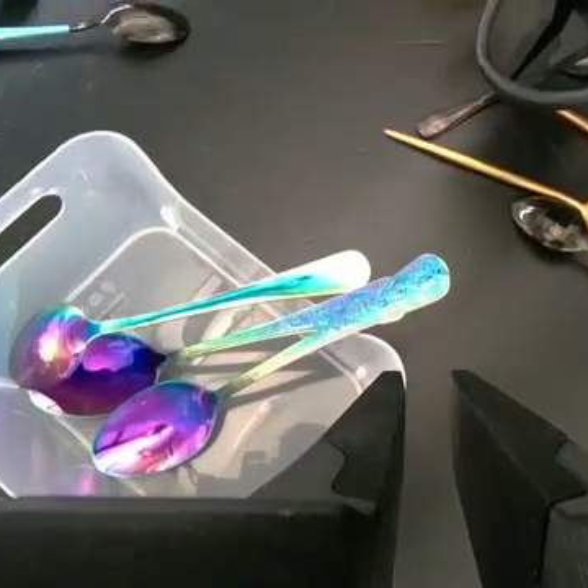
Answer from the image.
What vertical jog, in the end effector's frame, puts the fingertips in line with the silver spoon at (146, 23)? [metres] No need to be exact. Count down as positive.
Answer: -0.11
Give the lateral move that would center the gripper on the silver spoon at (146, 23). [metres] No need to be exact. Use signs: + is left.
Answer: +0.16
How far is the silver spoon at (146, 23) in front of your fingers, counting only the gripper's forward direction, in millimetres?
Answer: 296
